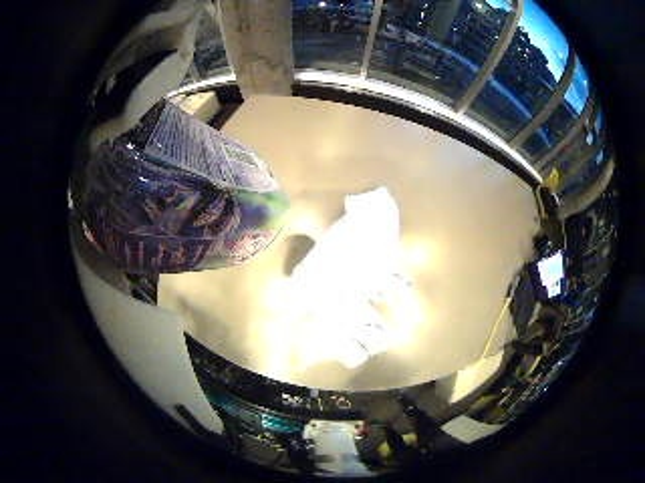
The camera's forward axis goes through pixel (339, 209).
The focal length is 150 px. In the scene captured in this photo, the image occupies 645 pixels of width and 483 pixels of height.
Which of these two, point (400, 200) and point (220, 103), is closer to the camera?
point (400, 200)

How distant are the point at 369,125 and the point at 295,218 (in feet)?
1.405

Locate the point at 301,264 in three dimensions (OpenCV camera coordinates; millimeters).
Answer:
(-77, 117, 262)

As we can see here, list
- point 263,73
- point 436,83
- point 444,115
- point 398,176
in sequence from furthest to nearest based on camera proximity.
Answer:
point 436,83 > point 444,115 > point 263,73 > point 398,176

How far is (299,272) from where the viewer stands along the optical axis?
0.260m

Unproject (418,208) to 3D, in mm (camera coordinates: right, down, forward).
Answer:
(219, 20, 416)

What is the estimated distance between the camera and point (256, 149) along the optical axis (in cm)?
43.7

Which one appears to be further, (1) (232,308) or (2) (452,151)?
(2) (452,151)

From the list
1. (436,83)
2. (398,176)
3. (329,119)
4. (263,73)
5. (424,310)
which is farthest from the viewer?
(436,83)

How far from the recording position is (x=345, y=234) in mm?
287

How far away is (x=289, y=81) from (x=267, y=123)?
1.169 metres

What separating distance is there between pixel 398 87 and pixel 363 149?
1.649 meters

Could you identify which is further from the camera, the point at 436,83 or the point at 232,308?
the point at 436,83

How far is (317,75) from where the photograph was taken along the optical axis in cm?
138.6

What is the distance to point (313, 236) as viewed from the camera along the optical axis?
356 mm

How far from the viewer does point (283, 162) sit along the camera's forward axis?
429 mm

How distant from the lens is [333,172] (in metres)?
0.433

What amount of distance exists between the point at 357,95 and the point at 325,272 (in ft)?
6.187

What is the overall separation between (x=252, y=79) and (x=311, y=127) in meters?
1.194

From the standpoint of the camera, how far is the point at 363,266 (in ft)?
0.940

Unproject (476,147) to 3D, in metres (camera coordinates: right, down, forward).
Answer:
(2.019, -0.812, 1.734)

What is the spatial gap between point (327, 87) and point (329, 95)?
205 mm

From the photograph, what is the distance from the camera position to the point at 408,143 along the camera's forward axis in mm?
519
